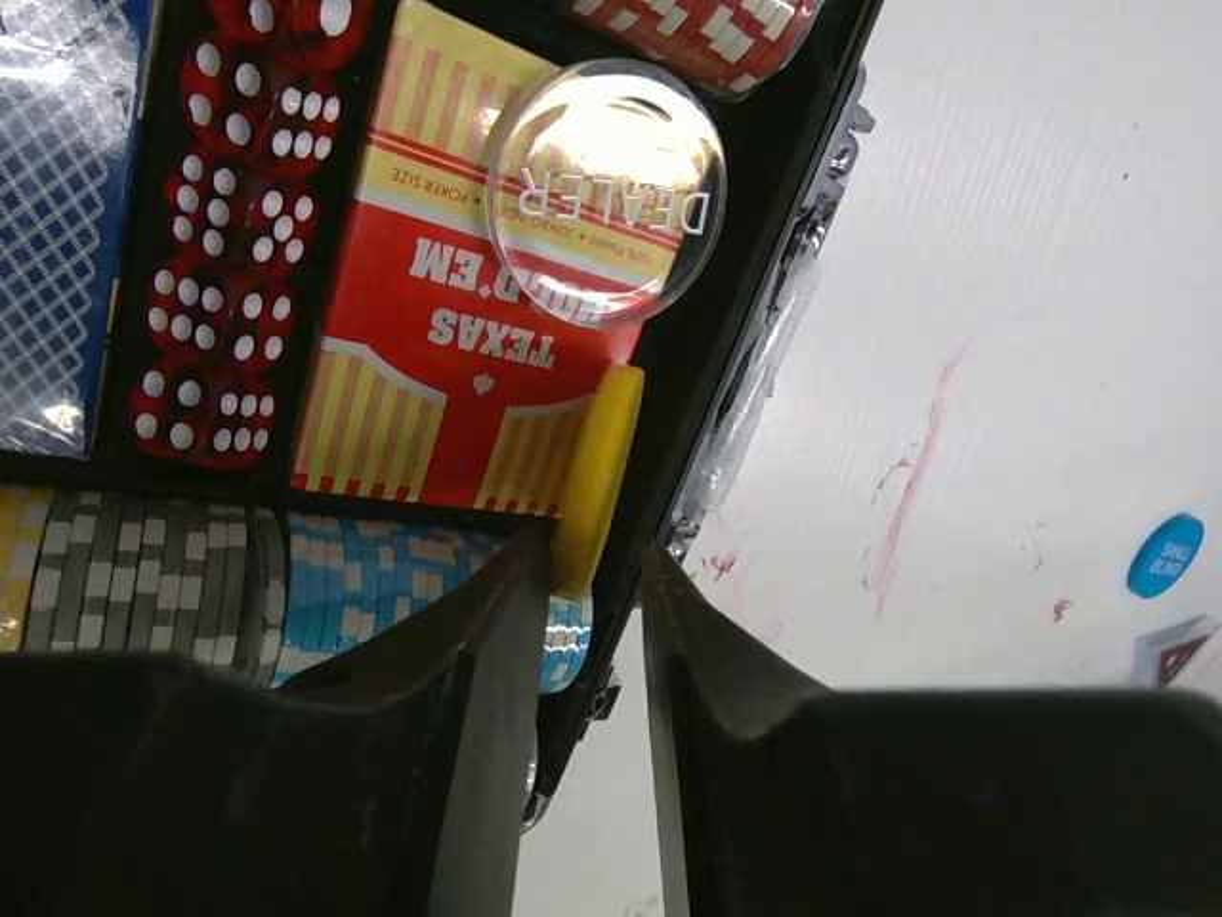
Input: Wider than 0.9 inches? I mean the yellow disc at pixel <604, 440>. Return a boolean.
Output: False
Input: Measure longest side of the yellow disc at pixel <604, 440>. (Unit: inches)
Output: About 2 inches.
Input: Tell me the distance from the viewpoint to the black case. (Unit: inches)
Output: About 6 inches.
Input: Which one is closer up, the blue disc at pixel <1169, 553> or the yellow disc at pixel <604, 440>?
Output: The yellow disc.
